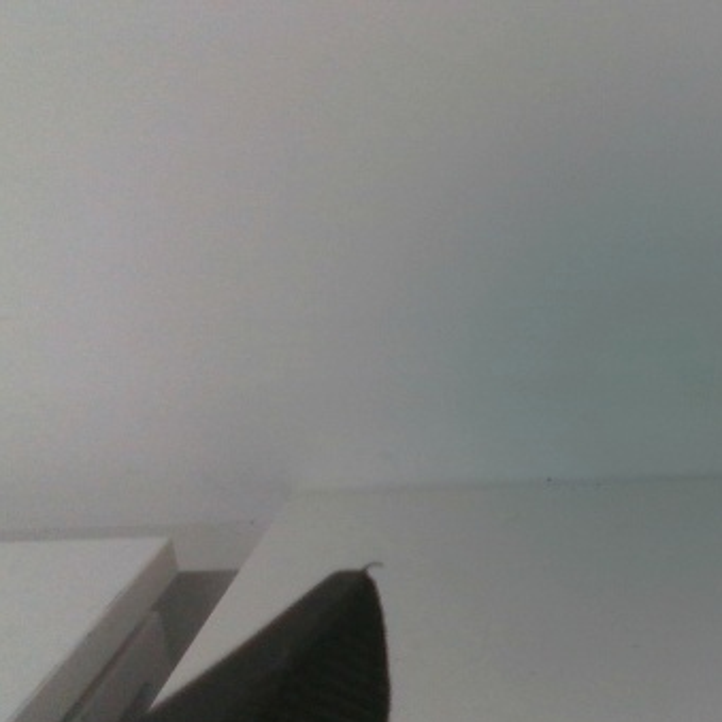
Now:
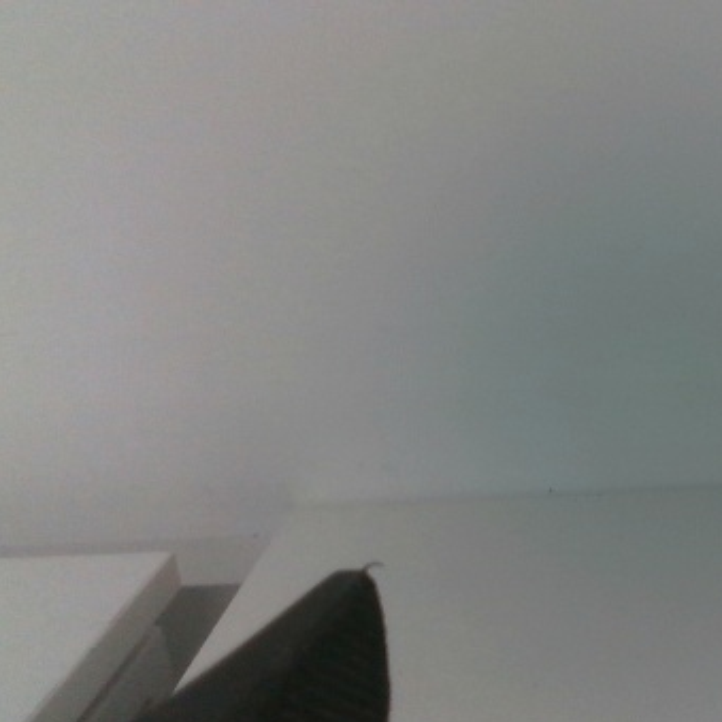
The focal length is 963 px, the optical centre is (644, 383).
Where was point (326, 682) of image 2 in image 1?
on the gripper
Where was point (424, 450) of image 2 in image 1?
[423, 438]
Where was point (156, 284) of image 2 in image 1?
[154, 268]
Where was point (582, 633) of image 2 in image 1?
[580, 622]
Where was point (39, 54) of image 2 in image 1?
[37, 35]
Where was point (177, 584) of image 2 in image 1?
[174, 570]
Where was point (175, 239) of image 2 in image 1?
[173, 223]
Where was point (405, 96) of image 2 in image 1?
[405, 81]
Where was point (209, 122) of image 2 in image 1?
[208, 105]
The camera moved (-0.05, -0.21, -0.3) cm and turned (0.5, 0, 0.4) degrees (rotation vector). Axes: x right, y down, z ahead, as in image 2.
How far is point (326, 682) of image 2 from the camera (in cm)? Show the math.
In image 1: it moves with the camera, so can't triangulate
Depth by eye ≈ 10.1 cm
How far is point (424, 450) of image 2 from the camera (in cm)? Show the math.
In image 1: (423, 438)
Lens distortion: small
Corrected for the turn = (423, 438) rotated by (-0.5, 0, -0.4) degrees = (423, 448)
Parallax in y = 448 − 450 = -2 px, too small to triangulate
Depth by eye ≈ 64.1 cm
